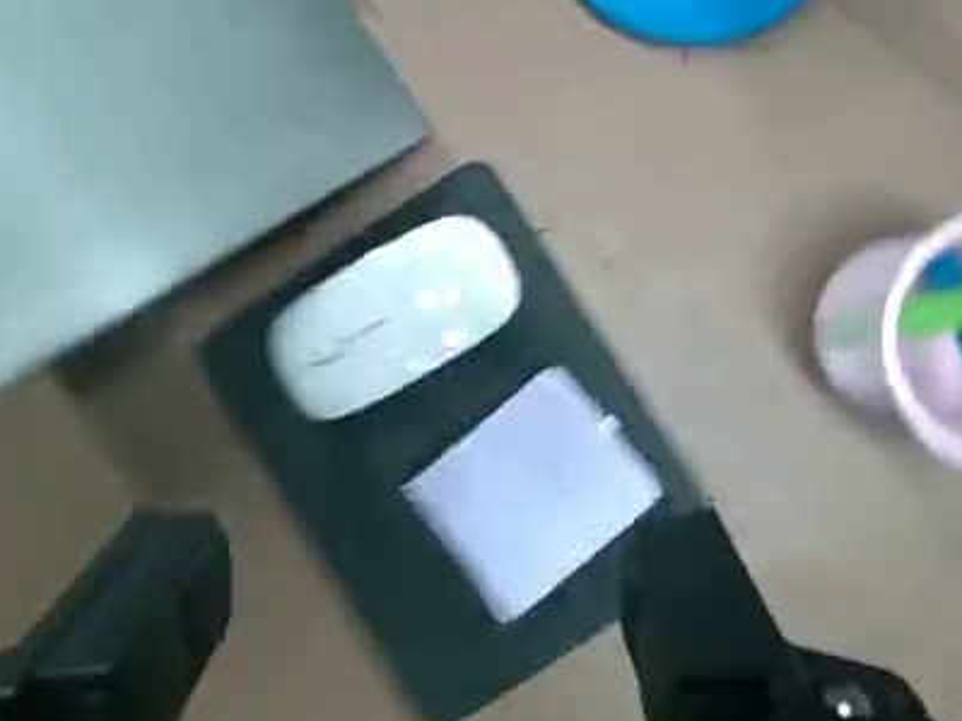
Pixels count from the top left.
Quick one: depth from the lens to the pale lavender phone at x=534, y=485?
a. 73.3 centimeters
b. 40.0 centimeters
b. 40.0 centimeters
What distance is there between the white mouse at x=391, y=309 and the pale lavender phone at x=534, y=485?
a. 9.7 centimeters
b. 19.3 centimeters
a. 9.7 centimeters
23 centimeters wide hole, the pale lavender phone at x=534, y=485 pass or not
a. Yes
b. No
a. Yes
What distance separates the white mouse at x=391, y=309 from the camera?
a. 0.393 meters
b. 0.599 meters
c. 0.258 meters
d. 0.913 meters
a. 0.393 meters
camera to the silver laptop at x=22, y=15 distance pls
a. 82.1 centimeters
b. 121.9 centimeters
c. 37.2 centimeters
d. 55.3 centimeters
c. 37.2 centimeters
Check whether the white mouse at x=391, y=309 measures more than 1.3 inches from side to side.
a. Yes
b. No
a. Yes
